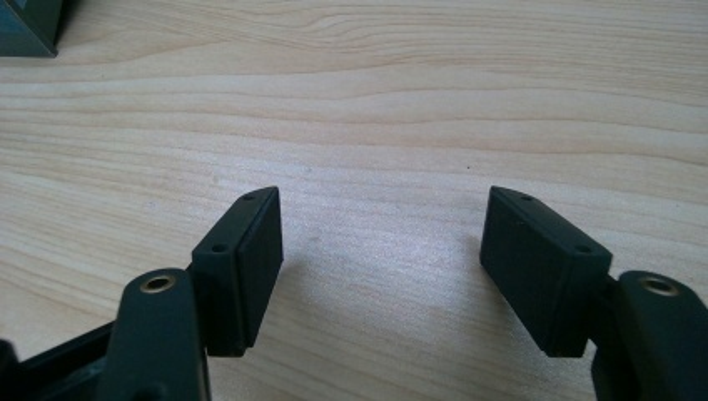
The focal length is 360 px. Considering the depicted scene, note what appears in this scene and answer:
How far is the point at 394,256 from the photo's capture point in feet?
0.357

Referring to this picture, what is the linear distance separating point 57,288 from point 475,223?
0.130 m

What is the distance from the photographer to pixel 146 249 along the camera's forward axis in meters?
0.115

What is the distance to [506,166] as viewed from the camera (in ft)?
0.402

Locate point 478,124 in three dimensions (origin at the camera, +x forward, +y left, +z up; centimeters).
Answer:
(13.2, -4.5, 2.8)

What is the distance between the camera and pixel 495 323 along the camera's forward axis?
0.098 meters

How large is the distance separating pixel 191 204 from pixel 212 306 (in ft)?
0.211

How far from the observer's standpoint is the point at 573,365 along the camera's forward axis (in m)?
0.091

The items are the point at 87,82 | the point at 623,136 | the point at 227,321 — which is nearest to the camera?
the point at 227,321

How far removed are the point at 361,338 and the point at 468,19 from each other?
144 millimetres

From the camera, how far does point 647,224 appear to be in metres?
0.109

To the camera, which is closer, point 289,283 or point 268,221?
point 268,221

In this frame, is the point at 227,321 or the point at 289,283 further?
the point at 289,283

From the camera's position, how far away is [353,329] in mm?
99

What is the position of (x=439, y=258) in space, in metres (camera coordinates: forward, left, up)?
(0.108, -0.026, -0.017)

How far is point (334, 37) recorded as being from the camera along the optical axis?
0.161 metres

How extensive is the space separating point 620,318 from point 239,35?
172 mm
